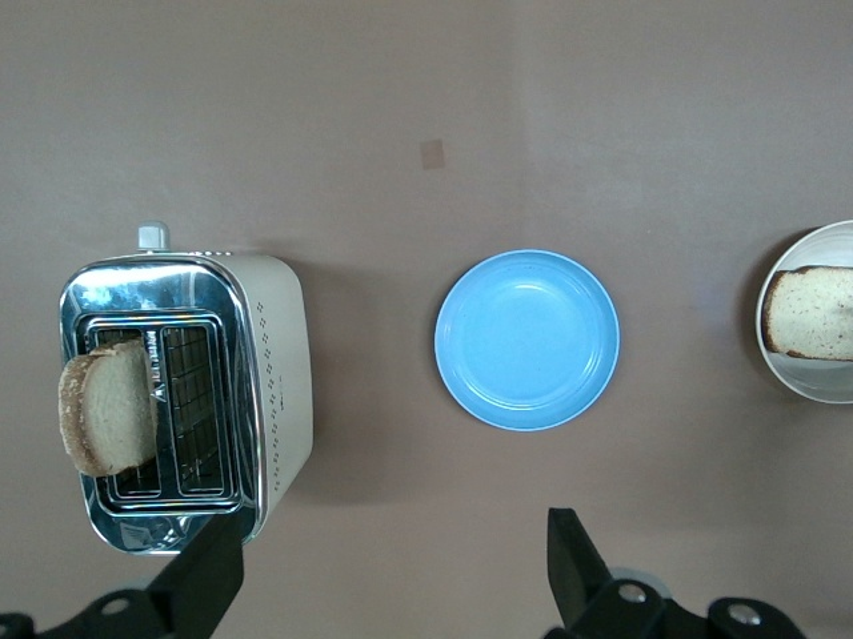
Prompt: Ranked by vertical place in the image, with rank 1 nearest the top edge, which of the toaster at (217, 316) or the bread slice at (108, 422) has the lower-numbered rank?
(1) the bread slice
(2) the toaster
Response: (2)

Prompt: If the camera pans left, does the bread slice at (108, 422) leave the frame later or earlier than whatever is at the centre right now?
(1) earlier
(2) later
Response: (2)

